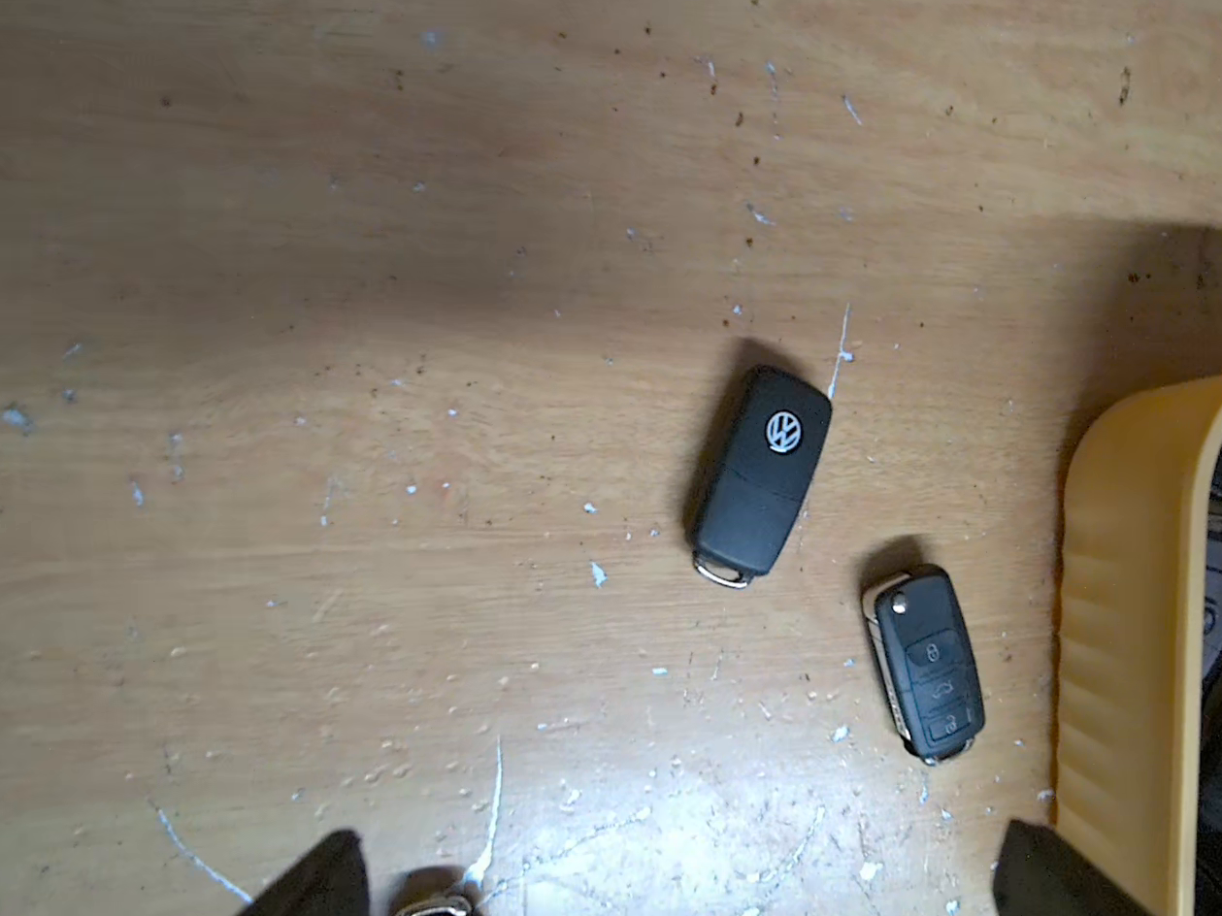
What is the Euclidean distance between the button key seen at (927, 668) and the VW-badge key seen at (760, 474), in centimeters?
9.1 centimeters
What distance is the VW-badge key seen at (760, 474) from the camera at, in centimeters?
Somewhere near 21.3 centimeters.
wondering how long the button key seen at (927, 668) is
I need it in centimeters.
Maybe 6.7 centimeters.
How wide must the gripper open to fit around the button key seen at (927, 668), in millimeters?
Approximately 35 millimeters.
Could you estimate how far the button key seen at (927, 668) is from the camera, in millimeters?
The camera is 233 millimeters from the button key seen at (927, 668).
